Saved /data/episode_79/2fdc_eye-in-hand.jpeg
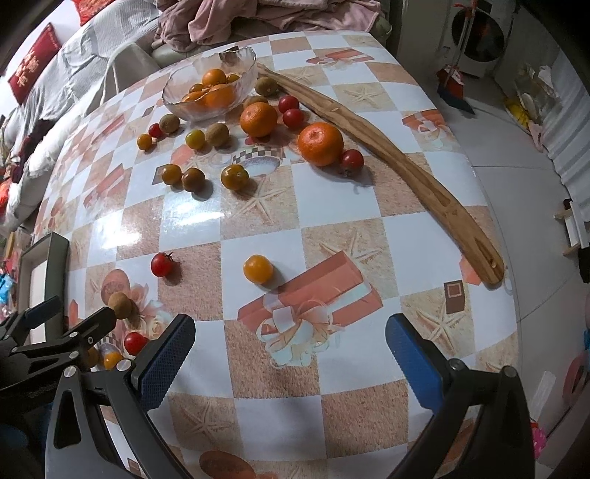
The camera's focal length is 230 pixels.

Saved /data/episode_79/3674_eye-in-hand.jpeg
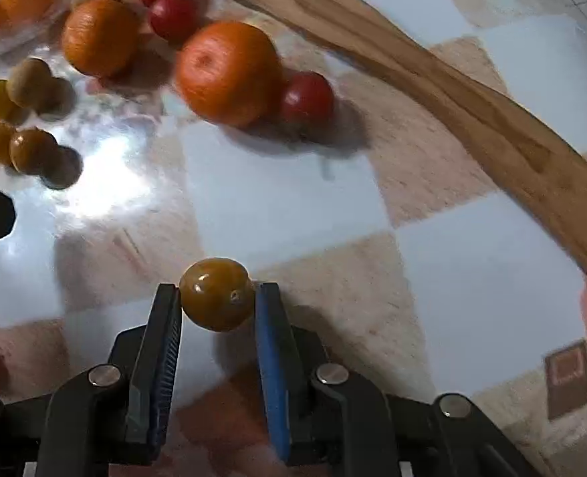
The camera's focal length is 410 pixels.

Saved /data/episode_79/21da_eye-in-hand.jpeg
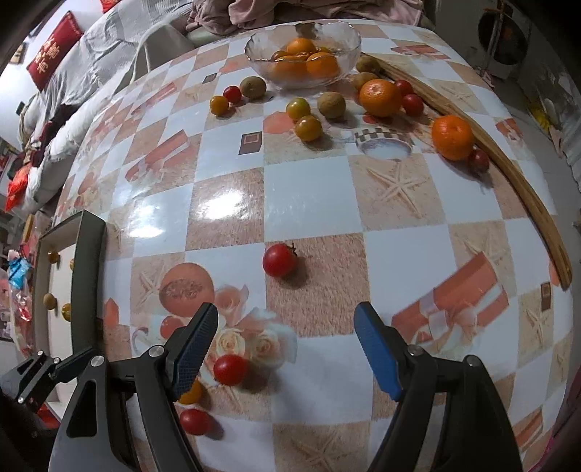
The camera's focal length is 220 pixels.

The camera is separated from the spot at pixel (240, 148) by 0.18 meters.
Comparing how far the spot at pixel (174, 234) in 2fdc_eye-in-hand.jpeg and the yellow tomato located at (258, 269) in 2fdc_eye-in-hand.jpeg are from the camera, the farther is the spot at pixel (174, 234) in 2fdc_eye-in-hand.jpeg.
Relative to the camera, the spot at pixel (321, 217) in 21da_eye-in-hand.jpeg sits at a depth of 0.15 meters.
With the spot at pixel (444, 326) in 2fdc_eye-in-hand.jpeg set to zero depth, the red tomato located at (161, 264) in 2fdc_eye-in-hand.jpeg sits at 0.03 meters.
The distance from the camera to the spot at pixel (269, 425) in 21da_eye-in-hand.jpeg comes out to 0.12 meters.
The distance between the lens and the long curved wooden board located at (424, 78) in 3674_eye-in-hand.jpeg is 0.13 meters.
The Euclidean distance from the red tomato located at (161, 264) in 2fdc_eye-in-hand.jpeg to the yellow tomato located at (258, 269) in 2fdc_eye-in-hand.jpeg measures 0.09 meters.
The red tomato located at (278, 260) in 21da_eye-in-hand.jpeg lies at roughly 0.13 meters from the camera.
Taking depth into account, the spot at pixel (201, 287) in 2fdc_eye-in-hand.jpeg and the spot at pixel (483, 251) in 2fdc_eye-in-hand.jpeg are 0.24 meters apart.
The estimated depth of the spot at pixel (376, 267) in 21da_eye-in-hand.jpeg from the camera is 0.13 meters.
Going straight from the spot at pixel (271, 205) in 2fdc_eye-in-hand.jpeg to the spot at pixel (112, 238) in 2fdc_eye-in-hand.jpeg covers 0.19 meters.
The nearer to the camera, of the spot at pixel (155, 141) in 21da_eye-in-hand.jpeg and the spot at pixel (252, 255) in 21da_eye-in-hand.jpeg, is the spot at pixel (252, 255) in 21da_eye-in-hand.jpeg.
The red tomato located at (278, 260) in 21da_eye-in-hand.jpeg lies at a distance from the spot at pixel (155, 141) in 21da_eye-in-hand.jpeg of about 0.23 meters.
